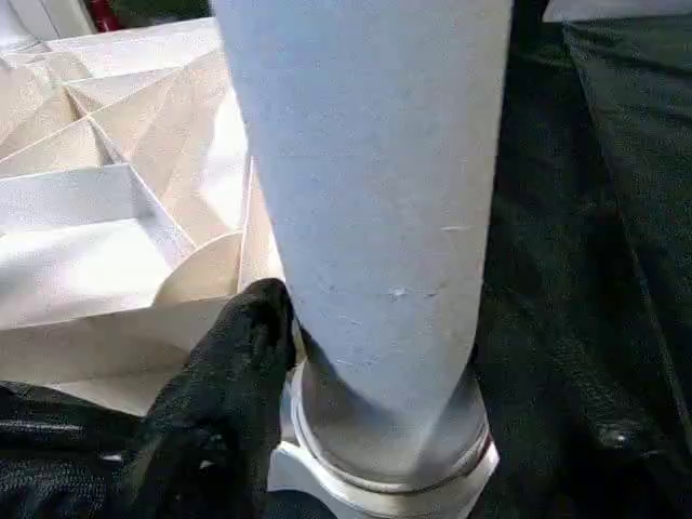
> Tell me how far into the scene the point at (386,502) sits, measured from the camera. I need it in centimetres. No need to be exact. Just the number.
11
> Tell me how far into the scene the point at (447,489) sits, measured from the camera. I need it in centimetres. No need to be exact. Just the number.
11
